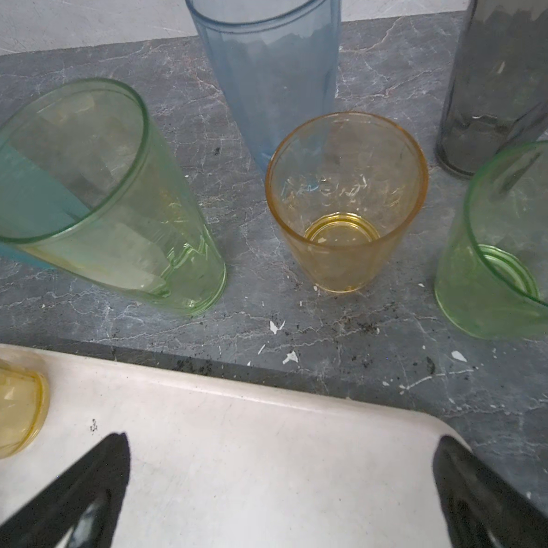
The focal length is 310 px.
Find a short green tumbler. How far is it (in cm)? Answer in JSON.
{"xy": [122, 188], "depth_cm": 11.9}
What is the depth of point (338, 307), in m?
0.228
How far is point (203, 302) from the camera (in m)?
0.229
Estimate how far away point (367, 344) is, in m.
0.216
